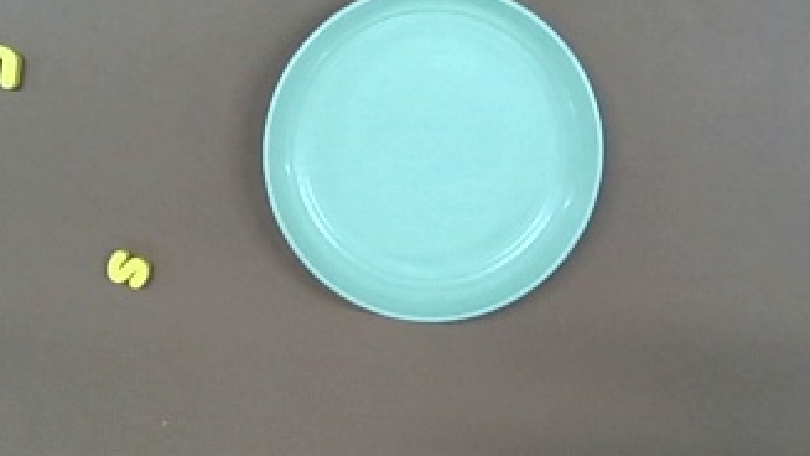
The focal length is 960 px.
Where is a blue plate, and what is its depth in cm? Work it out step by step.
Location: (434, 122)
Edge pixels: (263, 152), (603, 152)
Size in pixels = 603 − 263 = 340 px
Real size ≈ 19.8 cm
Depth = focal length × real size / size in pixels = 960 × 19.8 / 340 = 55.9 cm
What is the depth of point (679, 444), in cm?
62.3
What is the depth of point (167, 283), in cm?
59.3
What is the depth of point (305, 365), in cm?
60.5
